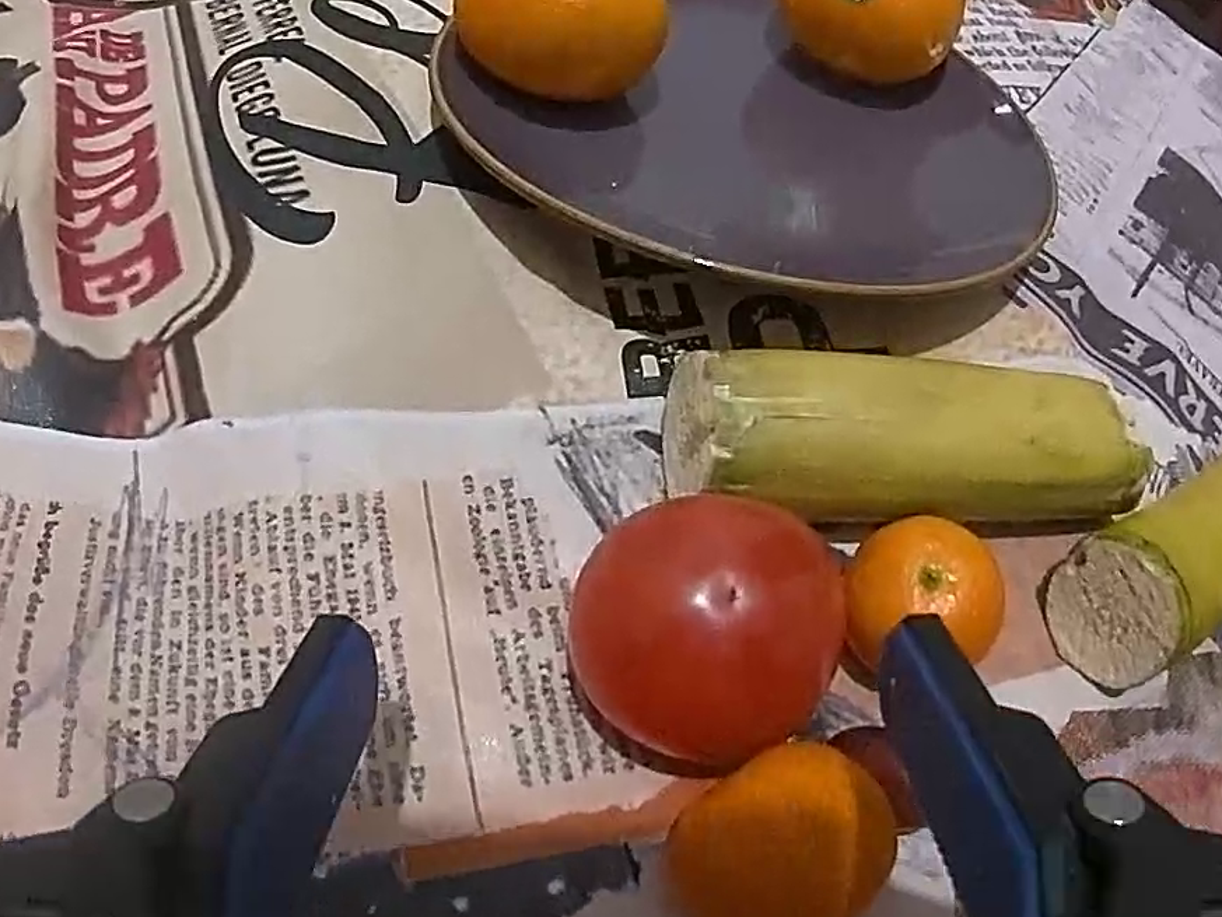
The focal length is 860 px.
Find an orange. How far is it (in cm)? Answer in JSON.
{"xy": [556, 10], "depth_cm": 21.5}
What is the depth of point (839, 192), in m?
0.24
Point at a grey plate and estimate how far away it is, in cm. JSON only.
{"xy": [742, 161], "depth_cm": 24.9}
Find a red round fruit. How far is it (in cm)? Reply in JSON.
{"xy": [711, 604], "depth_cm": 13.4}
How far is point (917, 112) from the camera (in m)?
0.28
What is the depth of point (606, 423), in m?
0.20
